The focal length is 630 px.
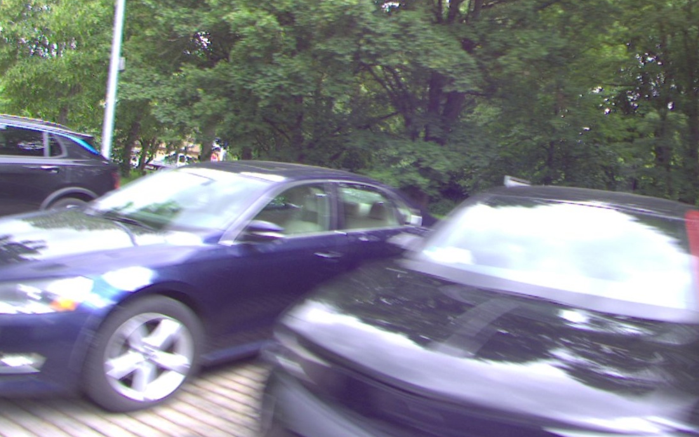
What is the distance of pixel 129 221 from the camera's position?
14.1 ft

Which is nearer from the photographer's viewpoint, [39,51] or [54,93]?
[54,93]

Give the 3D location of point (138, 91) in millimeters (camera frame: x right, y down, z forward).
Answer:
(-5893, -3454, 18509)

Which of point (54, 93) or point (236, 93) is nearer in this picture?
point (236, 93)

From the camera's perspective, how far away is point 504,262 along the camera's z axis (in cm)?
405

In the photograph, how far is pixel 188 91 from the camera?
18.0 m

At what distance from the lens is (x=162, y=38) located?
18.0 m

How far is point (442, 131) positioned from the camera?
15412 mm

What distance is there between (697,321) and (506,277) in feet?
5.44

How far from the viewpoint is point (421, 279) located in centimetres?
305

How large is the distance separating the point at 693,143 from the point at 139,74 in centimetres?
1640

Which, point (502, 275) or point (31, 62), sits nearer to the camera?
point (502, 275)

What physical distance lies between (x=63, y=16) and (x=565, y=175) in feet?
84.2

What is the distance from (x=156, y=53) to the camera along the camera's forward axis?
19.5 meters

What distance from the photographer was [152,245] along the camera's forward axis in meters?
4.06

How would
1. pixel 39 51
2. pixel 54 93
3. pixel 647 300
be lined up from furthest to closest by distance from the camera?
pixel 39 51 → pixel 54 93 → pixel 647 300

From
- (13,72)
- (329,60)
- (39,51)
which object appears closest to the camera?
(329,60)

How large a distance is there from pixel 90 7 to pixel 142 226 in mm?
26193

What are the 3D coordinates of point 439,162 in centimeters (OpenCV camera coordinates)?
(215, -127, 1470)

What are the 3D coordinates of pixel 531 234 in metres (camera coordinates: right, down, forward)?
(1.16, 0.10, 3.86)

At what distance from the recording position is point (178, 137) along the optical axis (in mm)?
18075

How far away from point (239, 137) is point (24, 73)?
2392cm

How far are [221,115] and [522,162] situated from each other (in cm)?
1111
